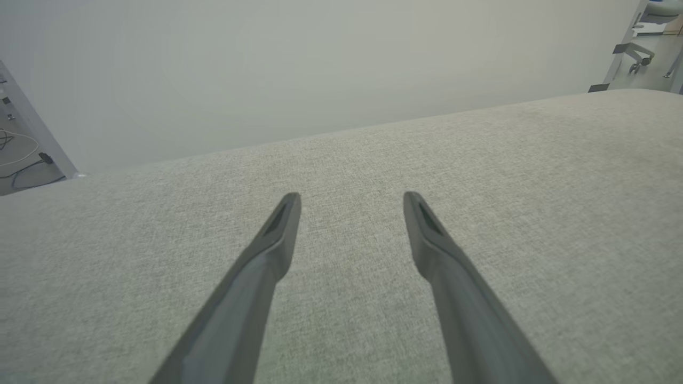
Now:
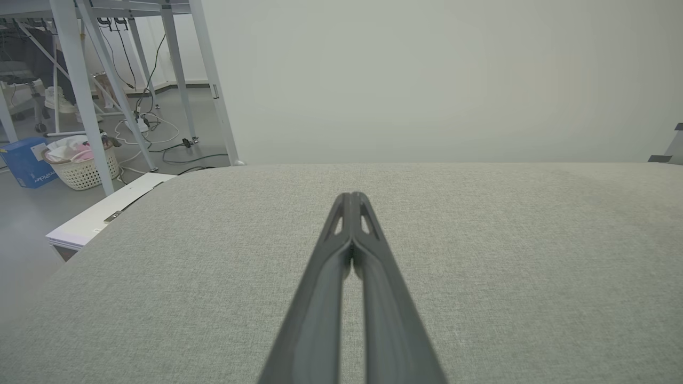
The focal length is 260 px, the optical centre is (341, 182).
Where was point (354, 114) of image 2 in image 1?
[235, 76]
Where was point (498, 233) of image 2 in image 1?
[495, 252]
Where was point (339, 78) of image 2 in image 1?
[193, 19]
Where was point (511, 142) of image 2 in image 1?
[447, 89]
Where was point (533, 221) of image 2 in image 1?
[541, 206]
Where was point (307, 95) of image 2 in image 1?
[150, 54]
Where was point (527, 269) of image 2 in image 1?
[588, 341]
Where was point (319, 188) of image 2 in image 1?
[130, 214]
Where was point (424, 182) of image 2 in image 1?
[339, 164]
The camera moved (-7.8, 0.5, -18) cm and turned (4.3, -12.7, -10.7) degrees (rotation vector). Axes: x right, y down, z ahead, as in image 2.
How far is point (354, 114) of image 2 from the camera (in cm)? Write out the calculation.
Match in image 1: (235, 76)
Lens distortion: small
Corrected for the turn = (235, 76) rotated by (-4.3, 12.7, 10.7) degrees = (317, 92)
Parallax in x = 317 − 354 = -37 px
Pixels from centre = 317 − 341 = -24 px
Depth = (focal length × move right − pixels from centre × move ahead) ÷ parallax = (260 × (-7.8) − (-24) × (-18)) ÷ (-37) = (-2028 − 432) ÷ (-37) = -2460 ÷ (-37) = 66.5 cm
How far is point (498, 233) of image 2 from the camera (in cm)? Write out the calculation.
Match in image 1: (495, 252)
Lens distortion: small
Corrected for the turn = (495, 252) rotated by (-4.3, 12.7, 10.7) degrees = (570, 328)
Parallax in y = 328 − 233 = 95 px
Pixels from centre = 328 − 182 = 146 px
Depth = (focal length × move down − pixels from centre × move ahead) ÷ parallax = (260 × 0.5 − 146 × (-18)) ÷ 95 = (130 − (-2628)) ÷ 95 = 2758 ÷ 95 = 29.0 cm
